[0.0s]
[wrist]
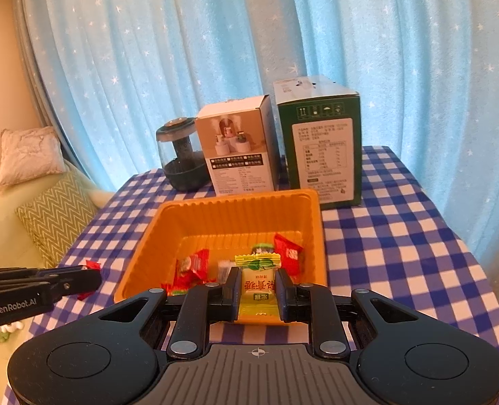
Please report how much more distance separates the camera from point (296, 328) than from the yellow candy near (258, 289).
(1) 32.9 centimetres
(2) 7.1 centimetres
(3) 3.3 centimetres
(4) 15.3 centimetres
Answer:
(4)
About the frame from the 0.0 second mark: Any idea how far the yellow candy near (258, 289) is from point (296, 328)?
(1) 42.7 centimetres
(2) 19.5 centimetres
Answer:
(2)
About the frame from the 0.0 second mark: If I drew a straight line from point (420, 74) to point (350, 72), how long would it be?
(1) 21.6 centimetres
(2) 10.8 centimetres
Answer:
(1)
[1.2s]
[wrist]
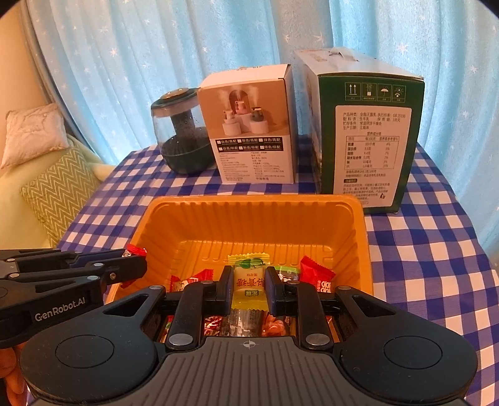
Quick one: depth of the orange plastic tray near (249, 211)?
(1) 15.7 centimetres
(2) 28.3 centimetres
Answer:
(2)
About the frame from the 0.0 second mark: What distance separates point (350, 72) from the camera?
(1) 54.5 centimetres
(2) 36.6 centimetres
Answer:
(1)
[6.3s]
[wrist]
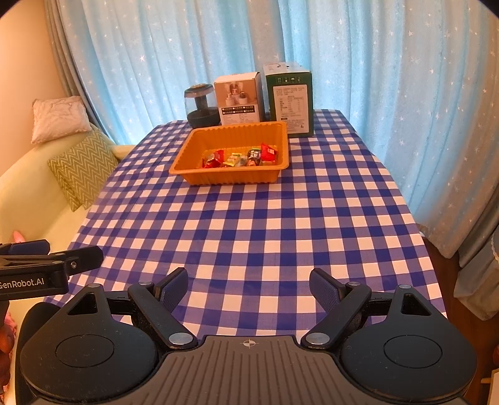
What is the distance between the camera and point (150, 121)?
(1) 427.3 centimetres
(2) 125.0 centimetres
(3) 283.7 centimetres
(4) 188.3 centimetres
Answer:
(2)
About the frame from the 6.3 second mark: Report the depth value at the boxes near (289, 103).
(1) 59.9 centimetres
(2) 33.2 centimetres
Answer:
(1)
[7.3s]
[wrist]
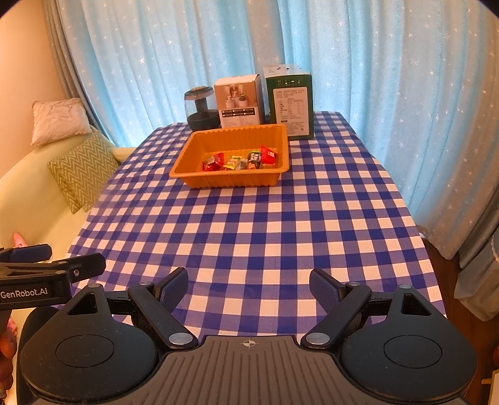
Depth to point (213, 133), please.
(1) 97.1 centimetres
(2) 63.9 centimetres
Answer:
(2)
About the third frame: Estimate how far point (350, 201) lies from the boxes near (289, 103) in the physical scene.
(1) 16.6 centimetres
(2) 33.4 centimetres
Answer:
(2)
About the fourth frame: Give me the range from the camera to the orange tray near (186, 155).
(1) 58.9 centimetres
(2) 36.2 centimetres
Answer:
(1)
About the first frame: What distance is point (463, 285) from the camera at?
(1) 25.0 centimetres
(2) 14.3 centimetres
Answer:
(1)
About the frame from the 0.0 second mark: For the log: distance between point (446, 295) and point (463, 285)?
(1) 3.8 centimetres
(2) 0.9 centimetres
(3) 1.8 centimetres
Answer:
(1)
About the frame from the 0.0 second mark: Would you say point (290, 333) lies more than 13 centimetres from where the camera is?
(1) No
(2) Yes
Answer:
(2)
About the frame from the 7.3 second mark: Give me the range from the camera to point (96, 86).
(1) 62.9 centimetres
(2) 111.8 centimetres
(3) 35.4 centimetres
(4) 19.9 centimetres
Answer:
(2)
